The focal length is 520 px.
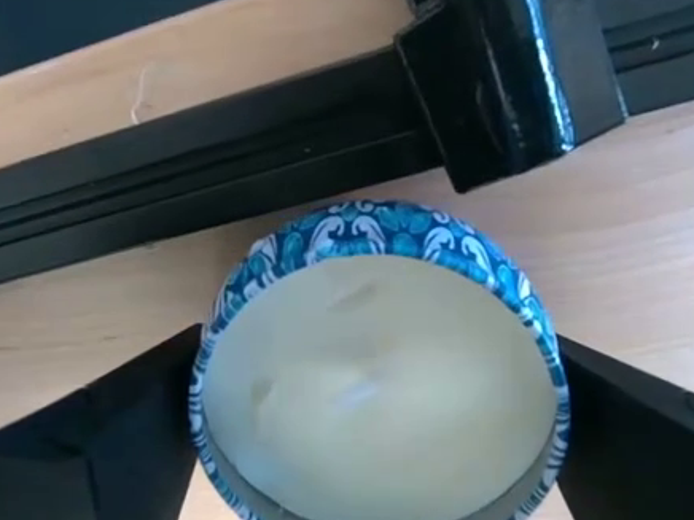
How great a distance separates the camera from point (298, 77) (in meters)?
0.078

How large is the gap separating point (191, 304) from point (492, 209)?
6.6 centimetres

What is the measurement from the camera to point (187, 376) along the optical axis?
0.085 meters

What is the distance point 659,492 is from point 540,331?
0.082 ft

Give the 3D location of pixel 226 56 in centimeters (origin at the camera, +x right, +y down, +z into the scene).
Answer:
(-2.2, -3.8, 9.5)

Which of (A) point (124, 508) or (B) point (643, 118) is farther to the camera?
(B) point (643, 118)

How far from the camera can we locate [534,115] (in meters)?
0.069

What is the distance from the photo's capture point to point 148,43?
9.5cm

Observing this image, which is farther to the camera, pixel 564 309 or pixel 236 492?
pixel 564 309

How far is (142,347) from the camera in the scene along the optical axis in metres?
0.116

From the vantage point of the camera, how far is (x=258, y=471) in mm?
89

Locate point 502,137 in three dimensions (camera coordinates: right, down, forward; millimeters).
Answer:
(21, -17, 72)

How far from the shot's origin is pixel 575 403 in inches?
3.41

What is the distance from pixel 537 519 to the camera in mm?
125

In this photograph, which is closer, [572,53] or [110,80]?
[572,53]

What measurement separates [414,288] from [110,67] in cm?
7.1

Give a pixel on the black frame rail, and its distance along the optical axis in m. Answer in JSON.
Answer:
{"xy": [217, 121], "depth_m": 0.080}

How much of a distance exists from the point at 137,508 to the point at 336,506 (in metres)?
0.035
